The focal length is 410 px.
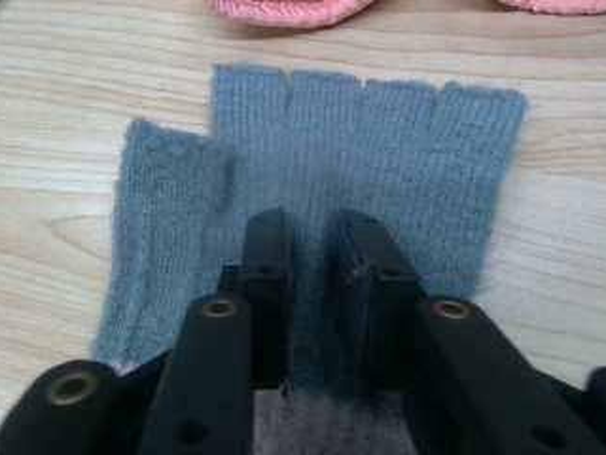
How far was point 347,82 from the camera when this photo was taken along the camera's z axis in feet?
0.411

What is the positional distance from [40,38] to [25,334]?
12.4cm

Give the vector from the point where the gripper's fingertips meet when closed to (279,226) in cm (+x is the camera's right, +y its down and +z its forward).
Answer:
(-0.5, -0.9, -2.1)

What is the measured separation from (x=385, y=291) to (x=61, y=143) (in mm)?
126

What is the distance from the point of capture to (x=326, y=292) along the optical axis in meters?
0.094

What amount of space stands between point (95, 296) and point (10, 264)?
0.031 meters

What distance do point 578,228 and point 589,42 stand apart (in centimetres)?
7.6

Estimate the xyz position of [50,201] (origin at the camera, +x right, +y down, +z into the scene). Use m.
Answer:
(-0.083, -0.008, 0.128)

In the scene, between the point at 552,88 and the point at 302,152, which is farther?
the point at 552,88

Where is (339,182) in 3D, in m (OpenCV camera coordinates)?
(0.009, -0.011, 0.106)

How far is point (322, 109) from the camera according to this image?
0.397ft

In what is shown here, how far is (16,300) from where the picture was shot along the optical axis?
0.375 ft

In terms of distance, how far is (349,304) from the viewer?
8.2cm

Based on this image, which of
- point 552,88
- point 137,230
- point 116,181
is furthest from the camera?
point 552,88

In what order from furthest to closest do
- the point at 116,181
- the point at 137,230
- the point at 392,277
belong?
1. the point at 116,181
2. the point at 137,230
3. the point at 392,277

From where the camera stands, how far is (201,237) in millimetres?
102

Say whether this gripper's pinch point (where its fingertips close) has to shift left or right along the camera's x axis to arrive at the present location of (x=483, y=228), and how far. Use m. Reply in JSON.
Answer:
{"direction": "right", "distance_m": 0.045}

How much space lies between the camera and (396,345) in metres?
0.075

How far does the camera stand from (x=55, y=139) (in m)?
0.139

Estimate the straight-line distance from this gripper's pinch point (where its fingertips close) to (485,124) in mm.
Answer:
60

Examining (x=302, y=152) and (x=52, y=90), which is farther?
(x=52, y=90)

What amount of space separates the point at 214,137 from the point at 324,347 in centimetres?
6.7

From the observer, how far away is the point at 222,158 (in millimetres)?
112

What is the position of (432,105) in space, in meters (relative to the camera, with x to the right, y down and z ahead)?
(0.036, -0.035, 0.119)

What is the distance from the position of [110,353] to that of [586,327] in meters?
0.120

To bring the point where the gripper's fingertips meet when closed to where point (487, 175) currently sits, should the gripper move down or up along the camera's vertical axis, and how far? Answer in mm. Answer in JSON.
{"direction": "up", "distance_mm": 22}

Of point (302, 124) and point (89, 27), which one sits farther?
point (89, 27)
